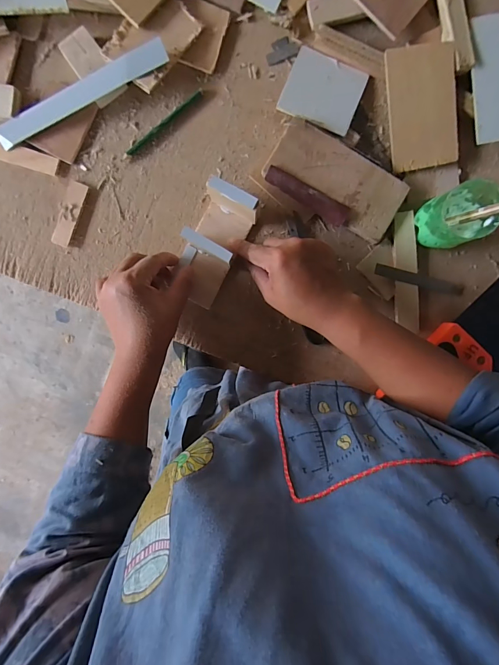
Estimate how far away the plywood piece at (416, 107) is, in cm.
36.6
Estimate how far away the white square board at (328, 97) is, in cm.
37.1
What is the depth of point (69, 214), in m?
0.39
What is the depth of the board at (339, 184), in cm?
36.9
